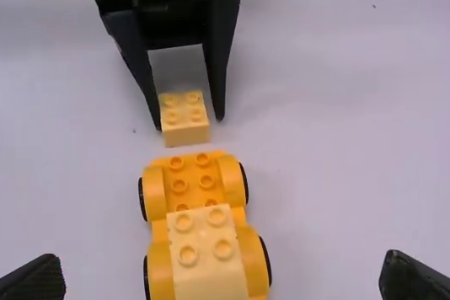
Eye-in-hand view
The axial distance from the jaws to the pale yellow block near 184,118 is 14.3 cm.
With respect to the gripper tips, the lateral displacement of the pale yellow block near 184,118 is 2.4 cm to the left.
